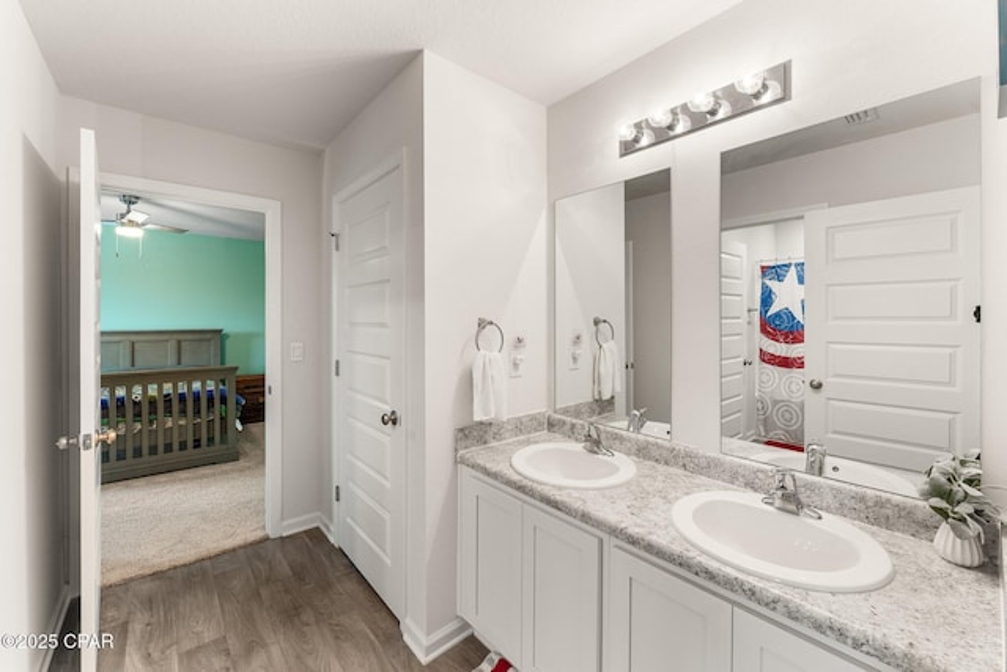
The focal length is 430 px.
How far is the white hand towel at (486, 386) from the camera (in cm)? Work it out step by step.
Edges: (487, 350), (489, 421)
Physical span ≈ 29.8 cm
Span in the image = √((489 − 487)² + (421 − 350)²) = 71 px
Distance = focal length × physical span / span in the image = 430 × 29.8 / 71 = 180.5 cm
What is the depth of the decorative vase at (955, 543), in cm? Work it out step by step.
Edges: (933, 544), (983, 544)
Physical span ≈ 11.5 cm
Span in the image = 983 − 933 = 50 px
Distance = focal length × physical span / span in the image = 430 × 11.5 / 50 = 98.9 cm
